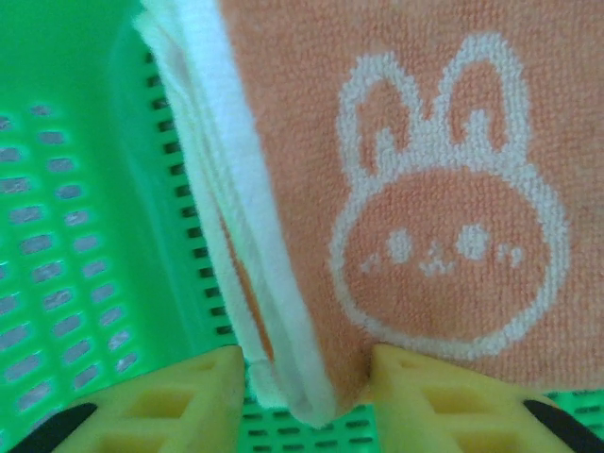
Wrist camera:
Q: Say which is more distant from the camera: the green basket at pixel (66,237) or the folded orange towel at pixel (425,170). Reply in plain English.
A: Of the pair the green basket at pixel (66,237) and the folded orange towel at pixel (425,170), the one farther out is the green basket.
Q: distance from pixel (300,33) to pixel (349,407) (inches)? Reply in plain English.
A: Going straight from pixel (300,33) to pixel (349,407) covers 3.3 in.
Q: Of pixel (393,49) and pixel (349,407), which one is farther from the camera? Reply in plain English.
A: Of pixel (349,407) and pixel (393,49), the one sitting further away is pixel (349,407).
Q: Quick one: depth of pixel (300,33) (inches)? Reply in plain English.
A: Looking through the camera, pixel (300,33) is about 2.6 in away.
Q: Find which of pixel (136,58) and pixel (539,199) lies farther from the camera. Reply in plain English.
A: Of pixel (136,58) and pixel (539,199), the one sitting further away is pixel (136,58).
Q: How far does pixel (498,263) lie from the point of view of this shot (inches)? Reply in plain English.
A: The estimated depth of pixel (498,263) from the camera is 2.9 in.
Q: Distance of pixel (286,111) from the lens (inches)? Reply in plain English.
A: In camera coordinates, pixel (286,111) has a depth of 2.6 in.
